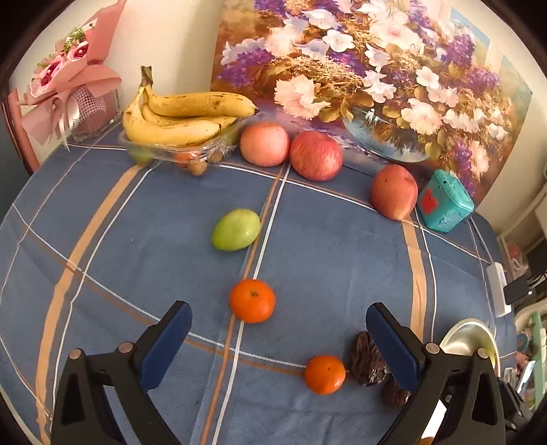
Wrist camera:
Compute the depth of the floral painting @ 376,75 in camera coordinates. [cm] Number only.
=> 21.5
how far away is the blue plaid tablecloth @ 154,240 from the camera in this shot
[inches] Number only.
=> 8.3
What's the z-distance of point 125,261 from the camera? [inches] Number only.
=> 7.5
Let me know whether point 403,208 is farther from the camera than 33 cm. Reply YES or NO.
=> NO
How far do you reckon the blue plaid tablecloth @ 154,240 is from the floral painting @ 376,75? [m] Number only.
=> 0.379
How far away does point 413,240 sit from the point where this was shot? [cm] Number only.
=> 27.0
